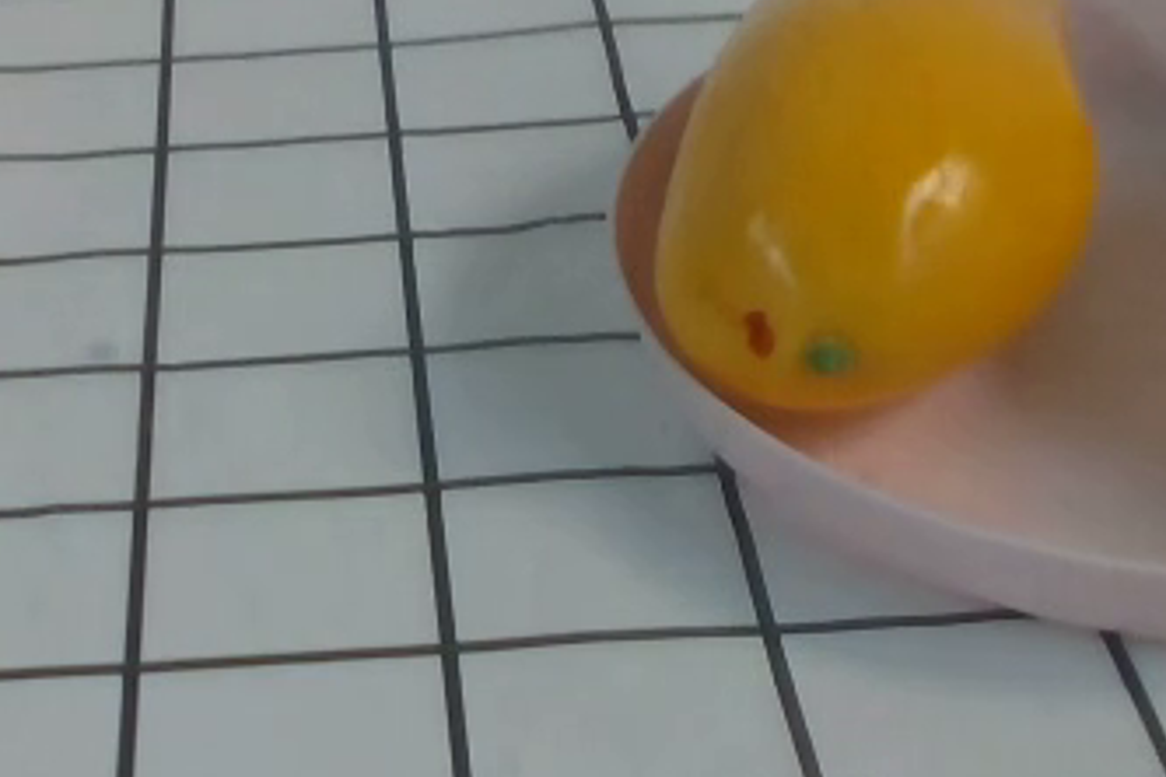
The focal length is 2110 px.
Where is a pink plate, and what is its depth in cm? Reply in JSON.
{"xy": [1118, 474], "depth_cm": 33.6}
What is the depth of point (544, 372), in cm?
37.1
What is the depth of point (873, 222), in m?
0.30
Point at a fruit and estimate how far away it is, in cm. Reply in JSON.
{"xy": [877, 208], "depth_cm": 30.5}
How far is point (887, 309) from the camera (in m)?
0.31
